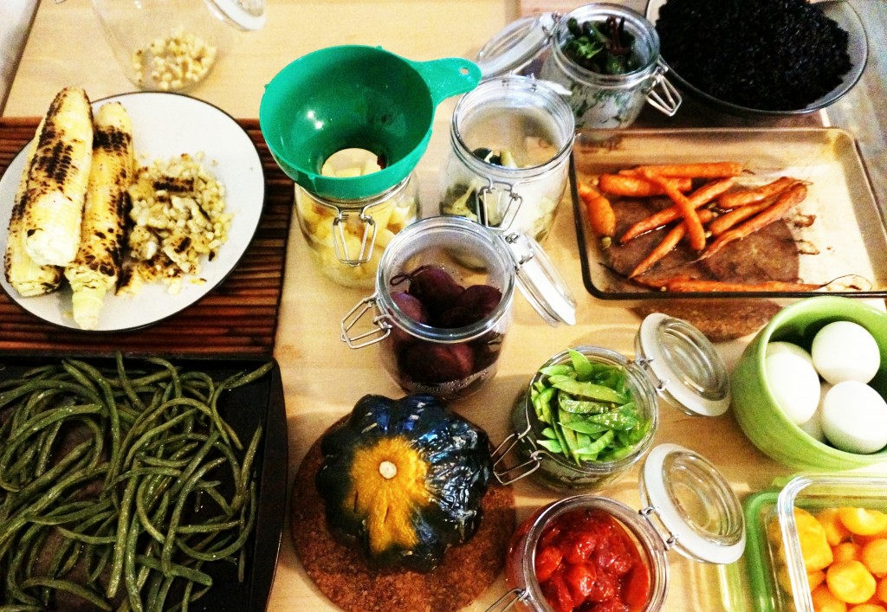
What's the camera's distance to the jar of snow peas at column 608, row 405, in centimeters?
53.2 centimeters
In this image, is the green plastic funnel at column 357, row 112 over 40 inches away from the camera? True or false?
false
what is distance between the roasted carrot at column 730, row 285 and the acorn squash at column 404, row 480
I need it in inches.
13.8 inches
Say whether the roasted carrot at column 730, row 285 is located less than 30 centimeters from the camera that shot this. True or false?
false
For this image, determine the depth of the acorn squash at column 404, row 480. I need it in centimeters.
49.9 centimeters
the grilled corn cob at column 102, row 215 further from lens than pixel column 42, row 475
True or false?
true
